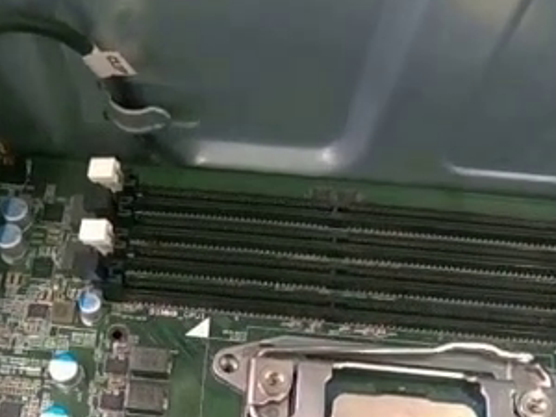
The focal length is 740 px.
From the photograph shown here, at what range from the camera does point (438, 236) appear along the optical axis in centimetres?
22.7

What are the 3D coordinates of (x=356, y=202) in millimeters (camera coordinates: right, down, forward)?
(23, -1, 229)

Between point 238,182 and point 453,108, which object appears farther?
point 238,182

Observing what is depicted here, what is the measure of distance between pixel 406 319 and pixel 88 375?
0.091 meters

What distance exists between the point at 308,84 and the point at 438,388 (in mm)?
89

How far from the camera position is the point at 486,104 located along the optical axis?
20.6 centimetres

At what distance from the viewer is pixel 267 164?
23.5 centimetres

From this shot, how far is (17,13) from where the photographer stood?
18.0 cm

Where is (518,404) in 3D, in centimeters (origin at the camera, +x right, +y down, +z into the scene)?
(6.3, 5.2, 20.0)

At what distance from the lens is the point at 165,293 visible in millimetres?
208

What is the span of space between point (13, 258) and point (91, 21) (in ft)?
0.241

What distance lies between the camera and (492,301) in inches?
8.64

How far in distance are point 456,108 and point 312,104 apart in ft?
0.124

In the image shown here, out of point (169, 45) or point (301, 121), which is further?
point (301, 121)

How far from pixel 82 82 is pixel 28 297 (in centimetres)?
6.3

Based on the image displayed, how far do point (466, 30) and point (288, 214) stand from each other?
0.235 ft

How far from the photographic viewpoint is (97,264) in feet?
0.639

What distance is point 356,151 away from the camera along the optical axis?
0.228 meters

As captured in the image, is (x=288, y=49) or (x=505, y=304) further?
(x=505, y=304)

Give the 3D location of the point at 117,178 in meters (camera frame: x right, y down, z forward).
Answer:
(-0.046, -0.009, 0.210)

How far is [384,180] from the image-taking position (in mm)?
239
